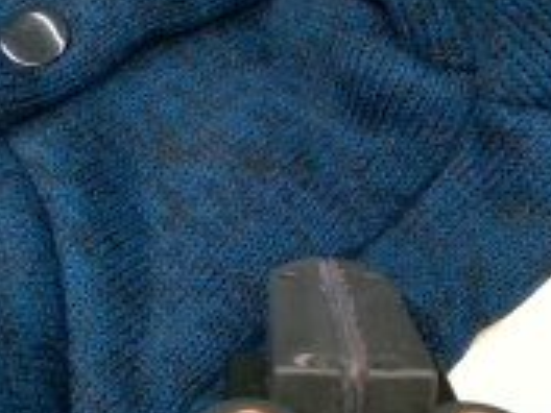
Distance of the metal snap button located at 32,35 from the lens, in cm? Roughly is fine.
12
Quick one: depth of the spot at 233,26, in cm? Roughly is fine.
13
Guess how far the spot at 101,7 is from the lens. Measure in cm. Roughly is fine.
13
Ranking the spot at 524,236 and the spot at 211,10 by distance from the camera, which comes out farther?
spot at 211,10
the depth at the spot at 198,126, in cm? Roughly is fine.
11
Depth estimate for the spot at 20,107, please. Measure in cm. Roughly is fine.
11
